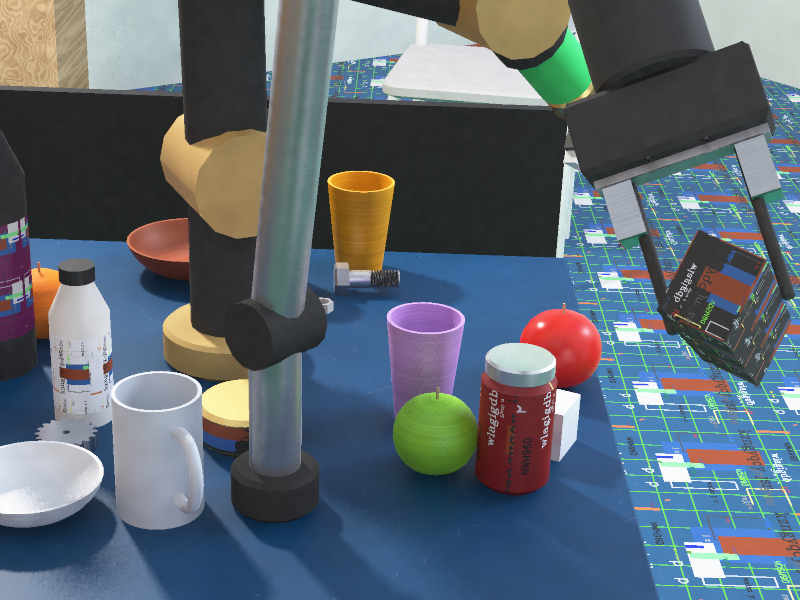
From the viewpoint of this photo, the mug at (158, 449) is 3.5 ft away.
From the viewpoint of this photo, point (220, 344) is 4.3 ft away.
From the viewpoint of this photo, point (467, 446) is 3.8 ft away.
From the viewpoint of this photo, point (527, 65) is 4.3 ft away.
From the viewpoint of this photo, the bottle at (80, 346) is 3.9 ft away.
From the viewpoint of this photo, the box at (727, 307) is 2.3 ft away.
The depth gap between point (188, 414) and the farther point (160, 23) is 11.8 ft.
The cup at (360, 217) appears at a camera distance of 5.0 ft.
